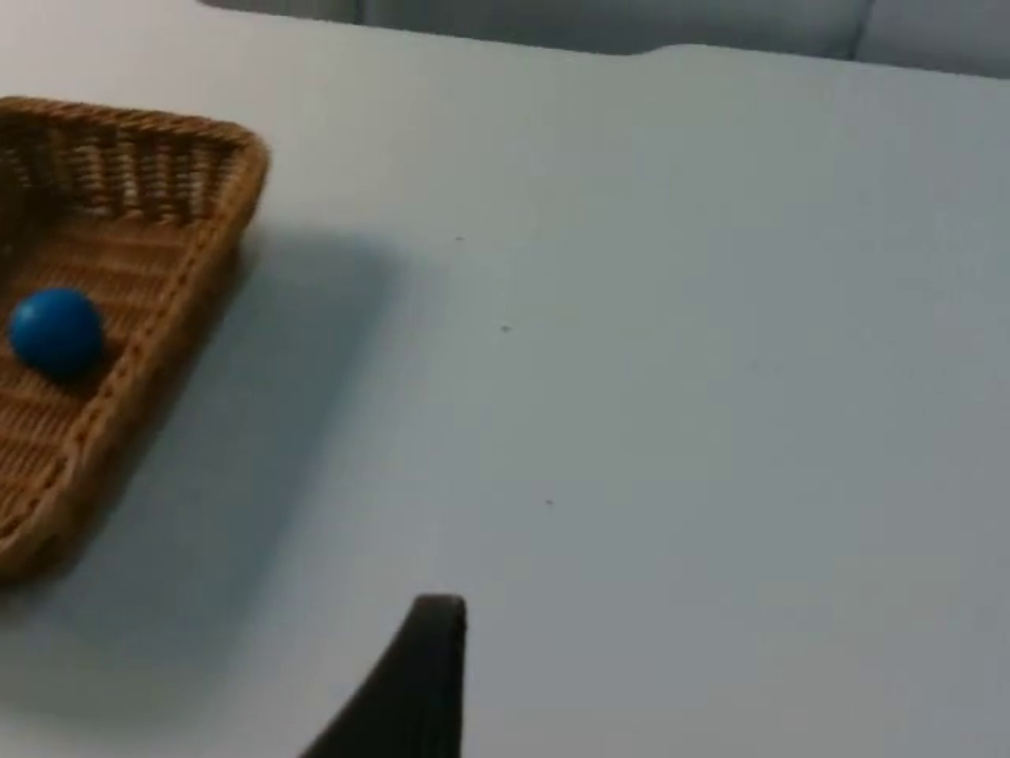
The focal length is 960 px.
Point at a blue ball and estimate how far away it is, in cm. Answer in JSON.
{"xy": [54, 330], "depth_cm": 48.2}
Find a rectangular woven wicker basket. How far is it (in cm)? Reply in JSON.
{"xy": [128, 206], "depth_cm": 59.3}
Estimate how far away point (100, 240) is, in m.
0.581
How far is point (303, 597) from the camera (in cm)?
43.3
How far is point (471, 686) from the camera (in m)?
0.405
